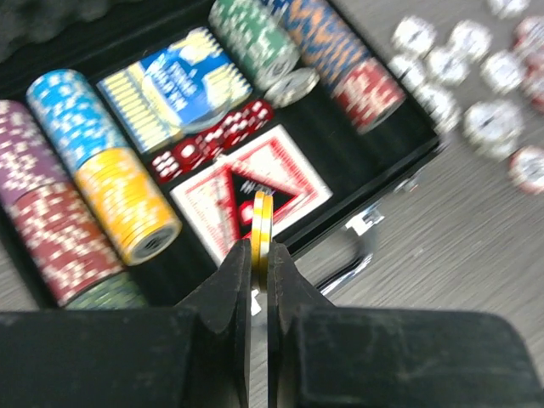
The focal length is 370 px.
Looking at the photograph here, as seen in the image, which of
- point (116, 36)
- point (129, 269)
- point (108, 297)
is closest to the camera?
point (108, 297)

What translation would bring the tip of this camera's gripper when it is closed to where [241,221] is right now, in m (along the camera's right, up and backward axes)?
(-0.013, 0.007, -0.091)

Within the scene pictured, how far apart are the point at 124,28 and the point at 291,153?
0.15m

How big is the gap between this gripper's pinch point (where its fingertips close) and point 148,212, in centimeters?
10.1

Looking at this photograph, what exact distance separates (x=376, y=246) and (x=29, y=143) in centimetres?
24.9

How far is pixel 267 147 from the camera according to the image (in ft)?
0.86

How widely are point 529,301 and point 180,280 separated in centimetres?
26.4

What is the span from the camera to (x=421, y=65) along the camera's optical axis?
0.33 metres

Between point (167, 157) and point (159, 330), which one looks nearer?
point (159, 330)

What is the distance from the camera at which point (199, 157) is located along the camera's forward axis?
255 mm

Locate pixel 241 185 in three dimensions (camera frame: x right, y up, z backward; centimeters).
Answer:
(-2.0, 1.2, -24.6)

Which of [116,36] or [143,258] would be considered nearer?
[143,258]

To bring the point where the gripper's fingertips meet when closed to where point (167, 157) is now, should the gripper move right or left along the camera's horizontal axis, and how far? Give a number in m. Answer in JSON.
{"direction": "left", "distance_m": 0.065}

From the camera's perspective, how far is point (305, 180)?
26.0cm

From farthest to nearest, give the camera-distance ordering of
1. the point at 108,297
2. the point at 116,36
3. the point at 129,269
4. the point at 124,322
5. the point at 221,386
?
the point at 116,36 → the point at 129,269 → the point at 108,297 → the point at 221,386 → the point at 124,322

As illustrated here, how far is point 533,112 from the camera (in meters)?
0.33

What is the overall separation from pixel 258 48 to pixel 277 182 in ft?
0.32

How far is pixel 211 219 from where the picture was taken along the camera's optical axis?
0.800 ft

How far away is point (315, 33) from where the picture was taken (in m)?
0.27

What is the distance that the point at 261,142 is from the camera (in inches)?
10.38

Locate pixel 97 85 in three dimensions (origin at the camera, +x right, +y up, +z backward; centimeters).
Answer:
(-12.4, 8.4, -25.8)

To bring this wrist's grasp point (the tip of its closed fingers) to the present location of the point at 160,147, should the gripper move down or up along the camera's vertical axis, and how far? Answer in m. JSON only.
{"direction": "up", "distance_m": 0.058}

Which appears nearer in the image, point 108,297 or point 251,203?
point 108,297

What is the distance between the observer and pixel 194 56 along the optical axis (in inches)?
10.52

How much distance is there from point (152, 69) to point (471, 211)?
0.889 ft

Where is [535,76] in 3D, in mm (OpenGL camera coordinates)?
(241, 117, -339)

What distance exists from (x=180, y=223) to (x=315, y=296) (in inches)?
6.65
